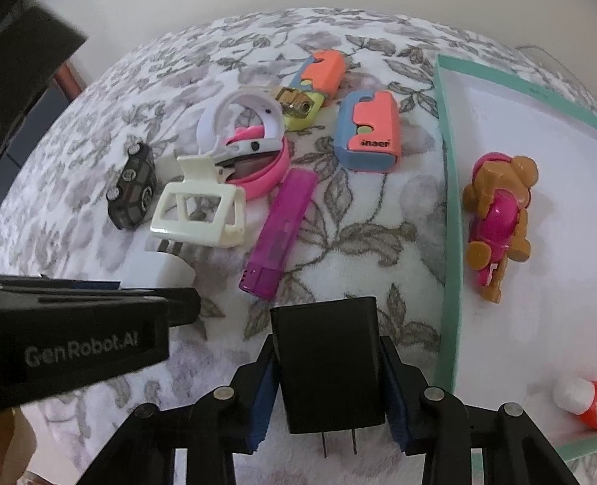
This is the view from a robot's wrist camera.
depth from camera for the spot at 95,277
173 millimeters
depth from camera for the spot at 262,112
177 millimeters
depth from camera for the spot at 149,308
66 millimeters
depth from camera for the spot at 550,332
97 millimeters
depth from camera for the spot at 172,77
308 millimeters
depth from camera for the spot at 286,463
100 millimeters
